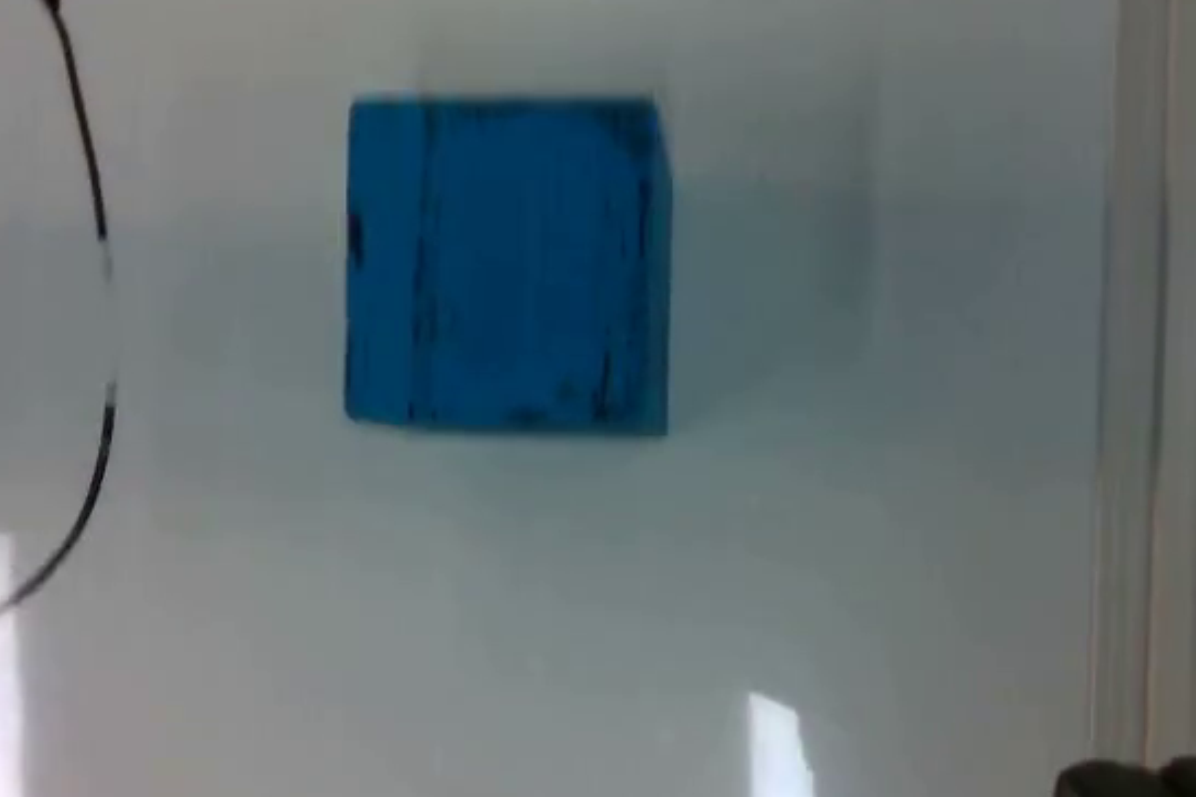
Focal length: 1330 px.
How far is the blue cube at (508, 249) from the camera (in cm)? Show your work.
Physical span ≈ 5.1 cm
Edges: (505, 430), (511, 102)
Span in the image = √((511 - 505)² + (430 - 102)²) = 328 px
Distance from the camera = focal length × physical span / span in the image = 1330 × 5.1 / 328 = 20.7 cm
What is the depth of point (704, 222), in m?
0.253
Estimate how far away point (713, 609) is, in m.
0.253
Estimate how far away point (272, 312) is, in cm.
26.4
